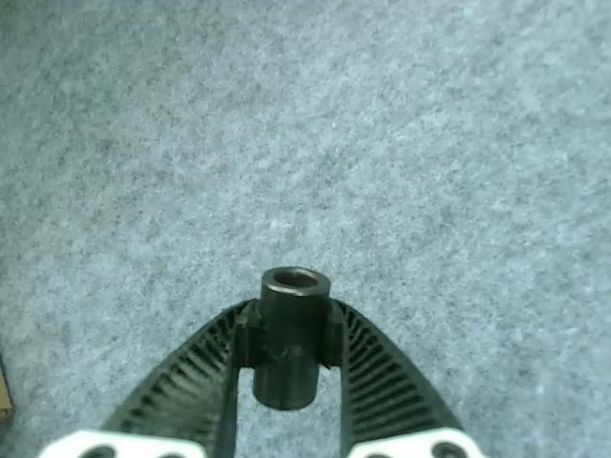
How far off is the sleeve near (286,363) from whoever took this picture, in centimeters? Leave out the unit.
11.0
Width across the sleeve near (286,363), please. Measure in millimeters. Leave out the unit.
25
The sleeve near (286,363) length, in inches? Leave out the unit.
1.5
